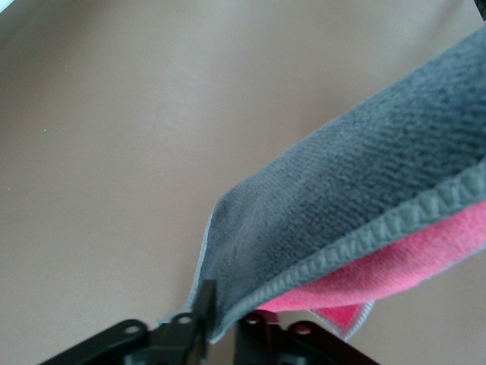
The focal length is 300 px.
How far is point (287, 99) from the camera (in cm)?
54.0
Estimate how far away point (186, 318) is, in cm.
11.9
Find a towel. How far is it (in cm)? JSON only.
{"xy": [372, 205], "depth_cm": 10.0}
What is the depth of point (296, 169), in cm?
14.4
